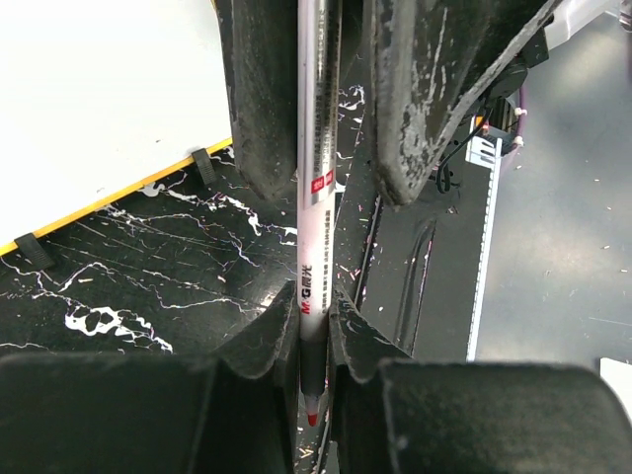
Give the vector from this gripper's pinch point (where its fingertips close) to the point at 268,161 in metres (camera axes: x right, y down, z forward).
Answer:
(-0.010, -0.039, -0.052)

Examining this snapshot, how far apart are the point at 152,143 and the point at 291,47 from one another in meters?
0.265

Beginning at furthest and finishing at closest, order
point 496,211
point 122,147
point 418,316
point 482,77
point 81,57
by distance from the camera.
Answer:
point 496,211
point 418,316
point 122,147
point 81,57
point 482,77

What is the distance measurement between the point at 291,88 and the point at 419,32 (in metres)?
0.042

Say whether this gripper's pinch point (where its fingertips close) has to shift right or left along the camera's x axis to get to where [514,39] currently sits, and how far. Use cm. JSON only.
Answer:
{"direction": "right", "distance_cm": 4.7}

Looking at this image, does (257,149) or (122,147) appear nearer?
(257,149)

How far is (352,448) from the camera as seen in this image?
64 millimetres

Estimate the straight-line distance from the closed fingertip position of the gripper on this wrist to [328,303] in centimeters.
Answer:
3.7

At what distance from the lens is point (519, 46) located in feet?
0.294

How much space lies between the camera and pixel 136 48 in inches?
11.67

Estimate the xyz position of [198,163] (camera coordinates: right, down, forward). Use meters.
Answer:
(-0.104, -0.068, 0.338)

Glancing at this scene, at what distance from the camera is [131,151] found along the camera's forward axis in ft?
1.044

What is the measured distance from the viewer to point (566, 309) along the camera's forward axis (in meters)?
0.423

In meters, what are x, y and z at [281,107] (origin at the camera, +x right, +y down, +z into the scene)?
(-0.009, -0.034, 0.098)

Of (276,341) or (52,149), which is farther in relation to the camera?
(52,149)

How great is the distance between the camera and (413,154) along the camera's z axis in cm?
7.2

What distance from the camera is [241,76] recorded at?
88 millimetres

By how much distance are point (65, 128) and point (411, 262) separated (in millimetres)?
326

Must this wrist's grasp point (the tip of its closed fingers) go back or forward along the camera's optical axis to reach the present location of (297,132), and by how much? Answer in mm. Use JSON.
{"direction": "back", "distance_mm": 46}

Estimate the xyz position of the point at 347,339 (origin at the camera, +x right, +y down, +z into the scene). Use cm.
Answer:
(0.7, 2.3, 9.0)

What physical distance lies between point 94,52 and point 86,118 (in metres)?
0.049

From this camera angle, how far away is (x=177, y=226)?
1.162ft

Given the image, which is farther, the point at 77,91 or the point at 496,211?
the point at 496,211

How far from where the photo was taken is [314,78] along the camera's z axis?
3.68 inches

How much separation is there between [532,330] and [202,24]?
1.426 ft

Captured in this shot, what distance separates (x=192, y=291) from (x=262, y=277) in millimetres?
64

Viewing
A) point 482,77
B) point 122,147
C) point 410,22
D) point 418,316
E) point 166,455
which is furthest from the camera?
point 418,316
